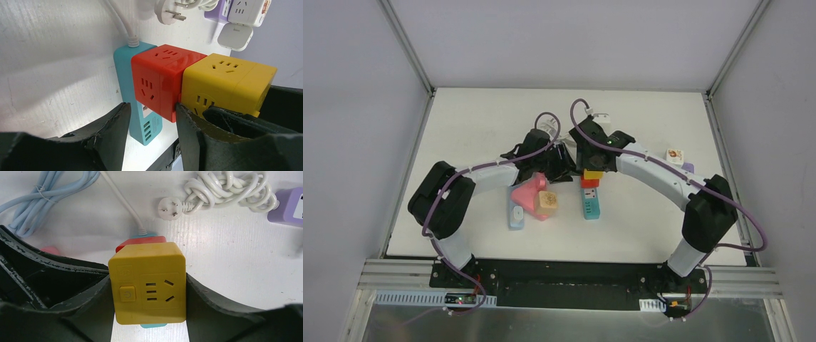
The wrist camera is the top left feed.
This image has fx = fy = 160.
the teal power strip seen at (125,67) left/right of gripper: left
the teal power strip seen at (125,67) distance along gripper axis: 5cm
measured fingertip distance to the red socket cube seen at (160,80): 3cm
